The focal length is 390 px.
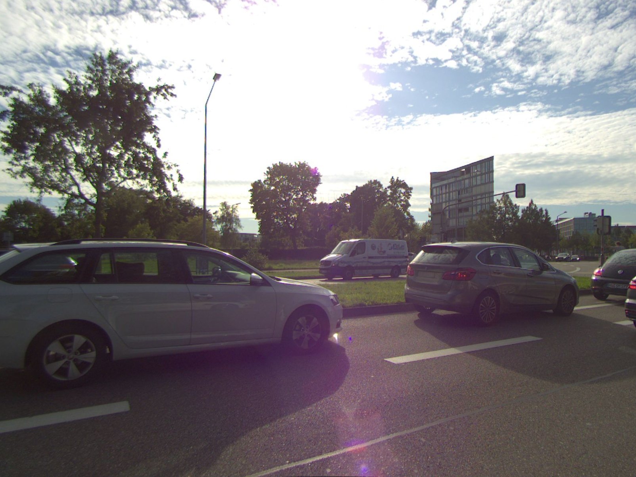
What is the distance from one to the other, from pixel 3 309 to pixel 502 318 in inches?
309

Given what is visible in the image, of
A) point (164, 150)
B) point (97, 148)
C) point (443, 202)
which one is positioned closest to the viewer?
point (97, 148)

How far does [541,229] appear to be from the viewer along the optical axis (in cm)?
7762

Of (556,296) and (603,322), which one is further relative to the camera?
(556,296)

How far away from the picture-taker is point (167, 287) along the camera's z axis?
4.49 metres

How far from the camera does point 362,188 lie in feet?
256

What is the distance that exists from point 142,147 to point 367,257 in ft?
42.9

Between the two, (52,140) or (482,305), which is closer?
(482,305)

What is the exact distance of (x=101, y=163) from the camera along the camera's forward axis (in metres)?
19.5

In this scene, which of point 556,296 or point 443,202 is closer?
point 556,296

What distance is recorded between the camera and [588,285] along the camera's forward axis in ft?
35.8

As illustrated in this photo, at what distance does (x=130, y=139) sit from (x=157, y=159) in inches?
58.1

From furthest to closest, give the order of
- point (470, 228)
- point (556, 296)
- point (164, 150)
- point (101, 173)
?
point (470, 228) > point (164, 150) > point (101, 173) > point (556, 296)

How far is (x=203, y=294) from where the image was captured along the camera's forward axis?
464cm

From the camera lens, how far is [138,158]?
20.6m

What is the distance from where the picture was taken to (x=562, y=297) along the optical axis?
8.53m

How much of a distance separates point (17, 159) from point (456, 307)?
2189cm

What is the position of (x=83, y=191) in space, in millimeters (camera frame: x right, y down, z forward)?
(-12544, -2421, 21498)

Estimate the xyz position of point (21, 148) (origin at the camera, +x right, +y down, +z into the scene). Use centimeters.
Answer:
(-1369, -400, 1870)

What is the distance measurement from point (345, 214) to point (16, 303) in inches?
2885

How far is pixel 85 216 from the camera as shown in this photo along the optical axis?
22024 millimetres

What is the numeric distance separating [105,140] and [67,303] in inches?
748

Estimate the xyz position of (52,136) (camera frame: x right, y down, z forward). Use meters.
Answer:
(-13.53, -5.03, 20.59)
